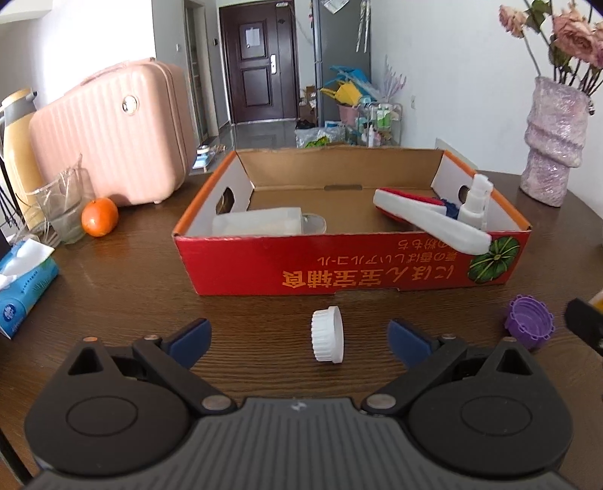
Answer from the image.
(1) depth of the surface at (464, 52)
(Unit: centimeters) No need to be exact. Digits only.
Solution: 83
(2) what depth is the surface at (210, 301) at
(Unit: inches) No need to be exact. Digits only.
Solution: 10
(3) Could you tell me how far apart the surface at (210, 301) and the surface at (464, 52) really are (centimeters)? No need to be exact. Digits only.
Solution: 133
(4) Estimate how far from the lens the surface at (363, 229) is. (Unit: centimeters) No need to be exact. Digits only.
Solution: 34
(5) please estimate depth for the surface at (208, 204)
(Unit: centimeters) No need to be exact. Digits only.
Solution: 28
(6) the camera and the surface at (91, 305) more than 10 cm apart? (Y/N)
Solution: Y.
